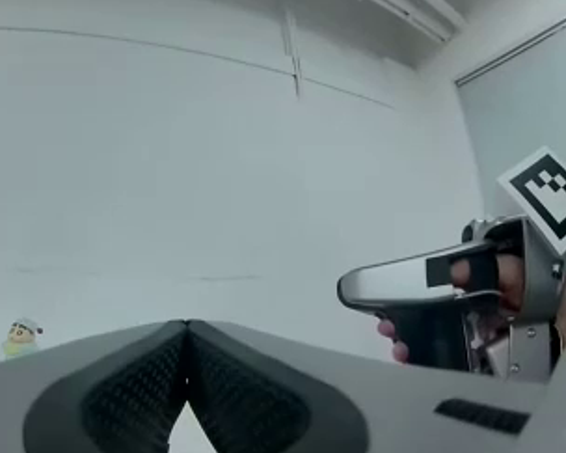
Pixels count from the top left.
1. Tell me the depth offset from the point at (159, 310) to the point at (228, 237).
a) 2.4 inches
b) 4.3 inches
c) 7.5 inches
d) 1.4 inches
c
2. How far from the camera would you say the point at (345, 336) is?
a) 59.7 inches
b) 38.4 inches
c) 24.7 inches
a
3. Roughly how far is the point at (228, 237) from the point at (194, 302) in the actual scene?
a) 12.1 inches
b) 19.1 inches
a
4. Find the depth of the point at (77, 187).
a) 9.8 inches
b) 18.3 inches
c) 63.2 inches
d) 34.0 inches
d
